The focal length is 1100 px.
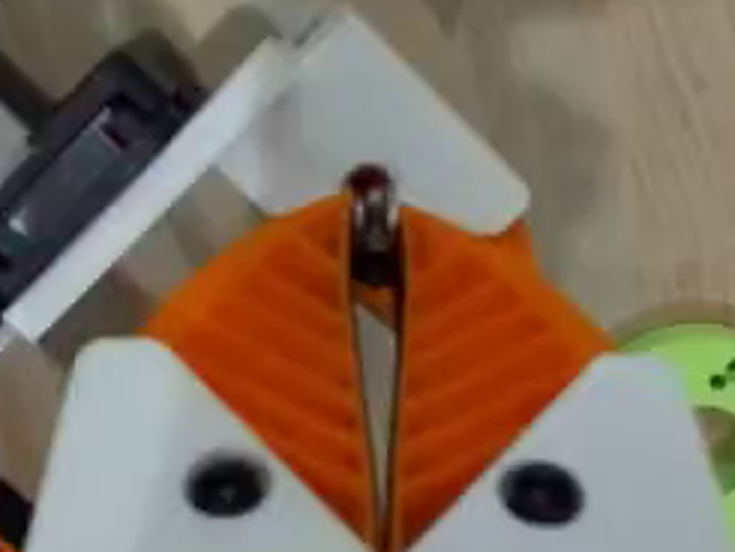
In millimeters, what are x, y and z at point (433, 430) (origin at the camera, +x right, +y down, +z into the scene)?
(8, 18, 129)

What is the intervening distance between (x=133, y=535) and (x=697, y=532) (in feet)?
0.186

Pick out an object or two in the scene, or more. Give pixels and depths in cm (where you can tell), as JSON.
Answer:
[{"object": "thin dark screw", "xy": [364, 220]}, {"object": "white block", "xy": [340, 130], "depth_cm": 20.8}]

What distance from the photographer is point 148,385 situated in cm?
13.1

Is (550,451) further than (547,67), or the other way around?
(547,67)

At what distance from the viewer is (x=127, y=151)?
0.201 m

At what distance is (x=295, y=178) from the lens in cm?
21.0

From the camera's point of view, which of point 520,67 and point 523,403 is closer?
point 523,403

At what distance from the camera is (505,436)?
127 millimetres

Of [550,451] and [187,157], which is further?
[187,157]

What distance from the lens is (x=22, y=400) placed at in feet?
1.362

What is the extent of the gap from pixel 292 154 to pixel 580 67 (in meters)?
0.197

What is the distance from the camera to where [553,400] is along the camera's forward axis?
13.1 cm

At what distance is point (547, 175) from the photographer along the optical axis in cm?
38.8

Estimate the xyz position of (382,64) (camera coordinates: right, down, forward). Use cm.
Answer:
(0.3, -4.0, 20.6)

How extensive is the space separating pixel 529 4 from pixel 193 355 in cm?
26.7

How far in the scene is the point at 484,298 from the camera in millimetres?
150

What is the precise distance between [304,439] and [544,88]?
0.275 m
